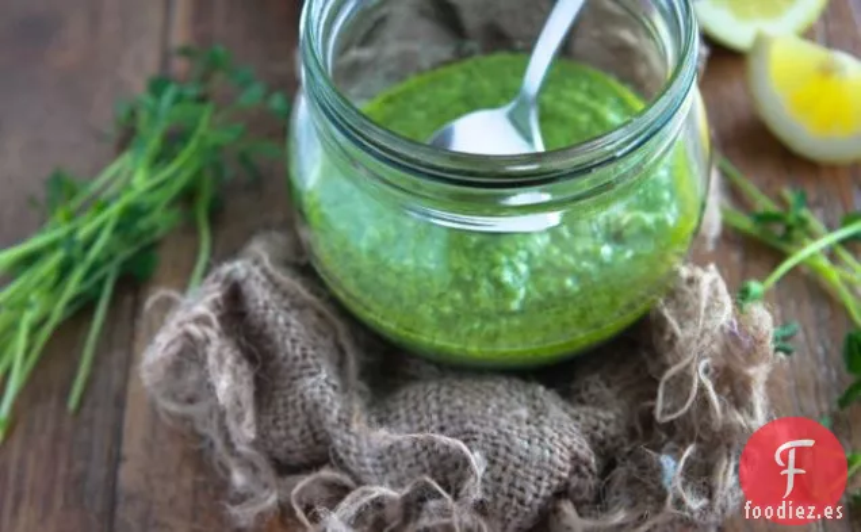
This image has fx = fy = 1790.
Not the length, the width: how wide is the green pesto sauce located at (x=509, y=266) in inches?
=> 3.3
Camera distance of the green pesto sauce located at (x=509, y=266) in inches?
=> 15.1
